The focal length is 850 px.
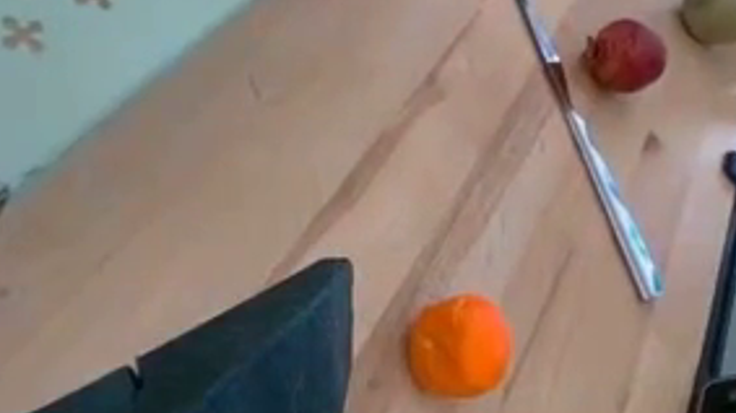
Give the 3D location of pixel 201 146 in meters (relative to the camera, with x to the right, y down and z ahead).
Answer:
(-0.062, -0.024, 0.347)

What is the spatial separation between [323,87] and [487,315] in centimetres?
12.9

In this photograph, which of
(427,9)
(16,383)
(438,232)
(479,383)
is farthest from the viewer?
(427,9)

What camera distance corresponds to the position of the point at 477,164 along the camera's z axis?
0.434m

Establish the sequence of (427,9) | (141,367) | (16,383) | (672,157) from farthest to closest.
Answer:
(672,157), (427,9), (16,383), (141,367)

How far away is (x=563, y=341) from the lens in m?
0.420

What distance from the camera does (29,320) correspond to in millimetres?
290

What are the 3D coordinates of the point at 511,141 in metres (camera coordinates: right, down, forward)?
(0.079, -0.036, 0.457)

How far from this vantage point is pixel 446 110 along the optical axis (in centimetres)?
43.5

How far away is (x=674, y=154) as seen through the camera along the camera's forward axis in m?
0.553

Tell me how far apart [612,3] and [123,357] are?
1.387 feet

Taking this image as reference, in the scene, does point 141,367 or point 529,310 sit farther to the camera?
point 529,310

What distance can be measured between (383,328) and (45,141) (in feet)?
0.762

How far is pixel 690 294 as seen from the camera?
0.500 metres

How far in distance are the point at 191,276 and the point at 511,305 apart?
158mm

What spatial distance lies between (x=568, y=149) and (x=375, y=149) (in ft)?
0.468

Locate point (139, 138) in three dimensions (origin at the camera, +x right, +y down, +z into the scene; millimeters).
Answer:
(-82, -26, 333)

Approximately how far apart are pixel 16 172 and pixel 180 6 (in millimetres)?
47

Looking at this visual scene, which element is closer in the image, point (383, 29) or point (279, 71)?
point (279, 71)

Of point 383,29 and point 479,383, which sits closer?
point 479,383

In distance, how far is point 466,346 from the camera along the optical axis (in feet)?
1.128

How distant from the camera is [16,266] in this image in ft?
0.964

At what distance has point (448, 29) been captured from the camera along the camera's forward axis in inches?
18.19
